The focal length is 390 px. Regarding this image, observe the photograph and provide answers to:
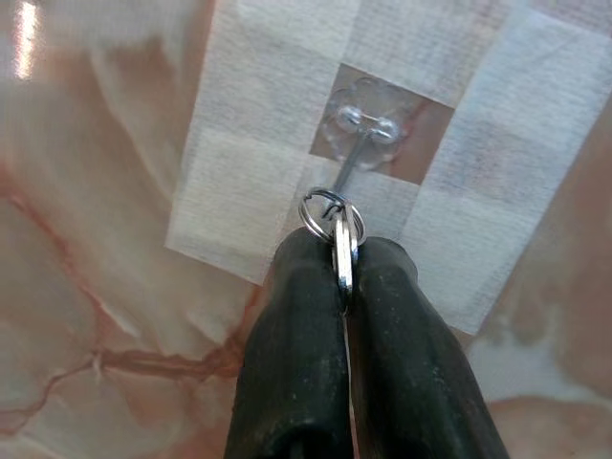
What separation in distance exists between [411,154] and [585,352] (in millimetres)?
85

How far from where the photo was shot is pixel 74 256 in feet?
0.407

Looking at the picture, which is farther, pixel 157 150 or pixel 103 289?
pixel 103 289

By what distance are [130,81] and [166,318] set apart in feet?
0.247

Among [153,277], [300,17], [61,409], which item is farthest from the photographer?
[61,409]

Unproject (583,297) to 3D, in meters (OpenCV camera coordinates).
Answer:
(0.080, 0.020, 0.111)

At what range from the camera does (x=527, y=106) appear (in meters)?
0.092

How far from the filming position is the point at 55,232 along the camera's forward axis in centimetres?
12.1

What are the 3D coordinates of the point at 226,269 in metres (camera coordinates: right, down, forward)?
(-0.025, 0.012, 0.119)

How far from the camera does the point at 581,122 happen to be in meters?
0.092

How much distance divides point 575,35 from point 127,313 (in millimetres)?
149

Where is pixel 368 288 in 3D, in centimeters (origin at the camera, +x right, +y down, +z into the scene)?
(1.2, 1.2, 7.8)

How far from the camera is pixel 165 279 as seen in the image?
0.124 m

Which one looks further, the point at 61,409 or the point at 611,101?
the point at 61,409

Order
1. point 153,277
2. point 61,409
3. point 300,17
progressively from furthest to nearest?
point 61,409
point 153,277
point 300,17

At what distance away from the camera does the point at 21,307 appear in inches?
5.33

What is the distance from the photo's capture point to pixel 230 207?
4.35 inches

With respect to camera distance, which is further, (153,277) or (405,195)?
(153,277)

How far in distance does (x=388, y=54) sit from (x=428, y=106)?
0.016 meters

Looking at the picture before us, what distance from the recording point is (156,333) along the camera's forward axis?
0.438 ft

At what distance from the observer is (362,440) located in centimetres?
6.4

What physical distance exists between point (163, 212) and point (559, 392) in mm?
139

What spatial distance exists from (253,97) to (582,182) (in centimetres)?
8.7
